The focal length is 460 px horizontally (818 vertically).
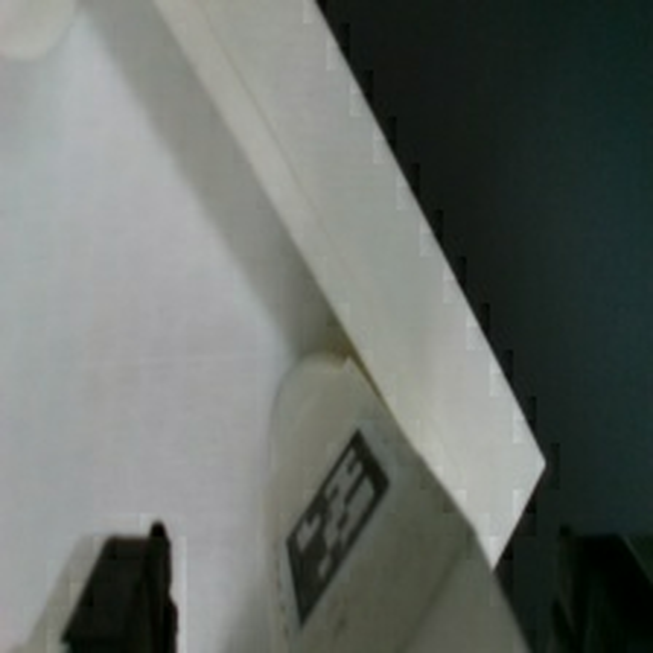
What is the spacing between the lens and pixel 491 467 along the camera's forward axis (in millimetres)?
133

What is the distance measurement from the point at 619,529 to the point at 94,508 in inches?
7.40

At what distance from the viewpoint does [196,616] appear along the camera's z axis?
0.480 ft

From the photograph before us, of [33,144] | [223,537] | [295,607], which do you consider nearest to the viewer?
[295,607]

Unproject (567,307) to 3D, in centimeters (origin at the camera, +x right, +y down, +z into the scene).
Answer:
(8.4, -0.3, 16.5)

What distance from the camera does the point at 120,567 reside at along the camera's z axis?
0.245 feet

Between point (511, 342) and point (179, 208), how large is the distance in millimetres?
114

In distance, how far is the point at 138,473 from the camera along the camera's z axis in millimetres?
138

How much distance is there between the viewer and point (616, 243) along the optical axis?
0.17m

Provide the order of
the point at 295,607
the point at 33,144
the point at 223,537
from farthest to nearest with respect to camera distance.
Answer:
the point at 223,537 → the point at 33,144 → the point at 295,607

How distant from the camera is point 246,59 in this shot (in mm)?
109

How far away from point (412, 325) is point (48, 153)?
102 millimetres

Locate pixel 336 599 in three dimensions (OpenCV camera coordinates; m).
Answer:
(0.001, 0.025, 0.075)

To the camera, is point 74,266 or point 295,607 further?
point 74,266

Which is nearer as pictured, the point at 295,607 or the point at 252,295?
the point at 295,607

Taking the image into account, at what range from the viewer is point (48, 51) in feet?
0.40

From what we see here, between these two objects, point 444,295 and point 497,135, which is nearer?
point 444,295

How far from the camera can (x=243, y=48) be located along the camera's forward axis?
0.11 m

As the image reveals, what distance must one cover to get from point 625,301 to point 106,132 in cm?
17.7

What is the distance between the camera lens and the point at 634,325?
0.563ft

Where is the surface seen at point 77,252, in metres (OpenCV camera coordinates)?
(-0.071, -0.011, 0.129)

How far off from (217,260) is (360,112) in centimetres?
5.0

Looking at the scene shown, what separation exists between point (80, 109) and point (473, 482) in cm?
12.4
